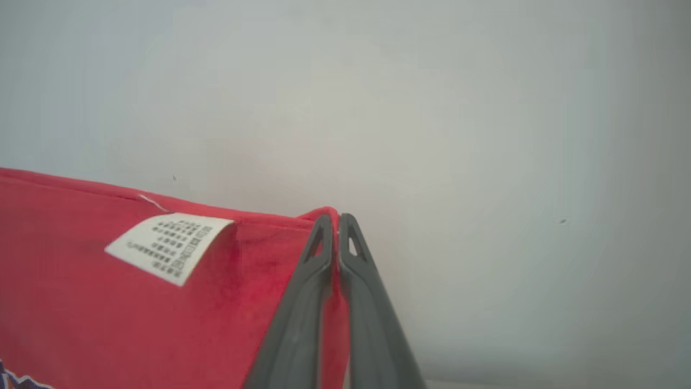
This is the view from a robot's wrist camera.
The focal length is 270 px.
> How far off is the spot at pixel x=216, y=76 from the spot at pixel x=357, y=72?
Options: 191 mm | 805 mm | 392 mm | 1651 mm
191 mm
> How far off is the spot at pixel x=170, y=156 from the spot at pixel x=288, y=53?
Options: 243 mm | 441 mm
243 mm
> How far off is the spot at pixel x=400, y=56 from the spot at pixel x=203, y=76?
Options: 123 mm | 260 mm | 58 mm
260 mm
> closer to camera: the spot at pixel x=170, y=156 or the spot at pixel x=203, y=76?
Options: the spot at pixel x=203, y=76 | the spot at pixel x=170, y=156
the spot at pixel x=203, y=76
> between the spot at pixel x=288, y=53 and the spot at pixel x=248, y=131 which is further from camera
Options: the spot at pixel x=248, y=131 | the spot at pixel x=288, y=53
the spot at pixel x=248, y=131
> Work out how far the spot at pixel x=357, y=72 is from the camera's viewpoint.
Options: 85 mm | 199 mm | 304 mm | 130 mm
304 mm
